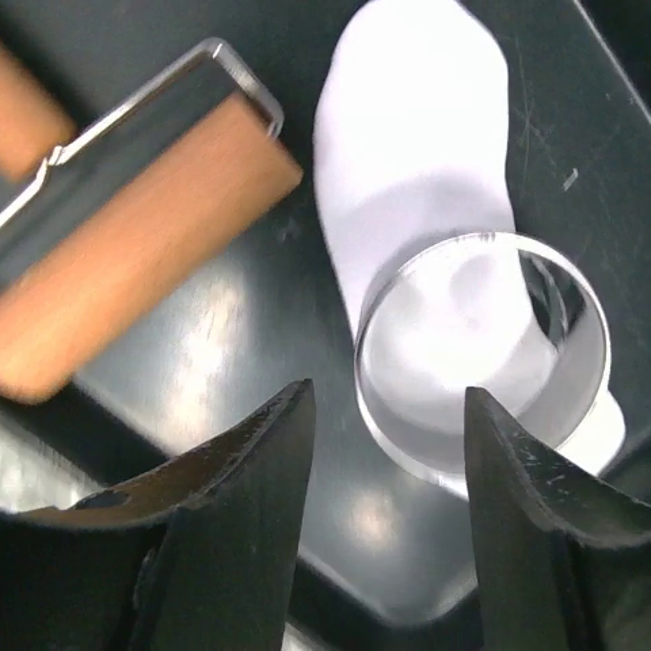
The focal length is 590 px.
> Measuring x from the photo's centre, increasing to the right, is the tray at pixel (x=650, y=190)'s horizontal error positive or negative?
positive
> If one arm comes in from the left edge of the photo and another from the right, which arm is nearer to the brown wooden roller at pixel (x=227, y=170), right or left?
left
